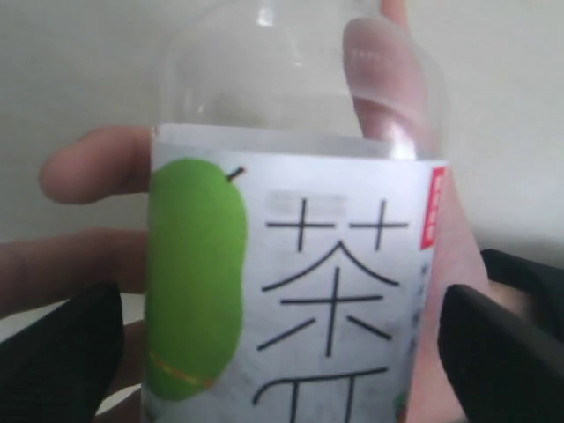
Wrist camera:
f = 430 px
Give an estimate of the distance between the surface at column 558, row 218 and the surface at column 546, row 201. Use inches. 0.5 inches
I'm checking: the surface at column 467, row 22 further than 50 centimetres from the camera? nope
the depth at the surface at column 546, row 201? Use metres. 0.227 metres
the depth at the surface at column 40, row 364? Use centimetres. 8.2 centimetres
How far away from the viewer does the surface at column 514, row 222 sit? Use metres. 0.227 metres
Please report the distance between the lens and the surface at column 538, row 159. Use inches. 8.7 inches
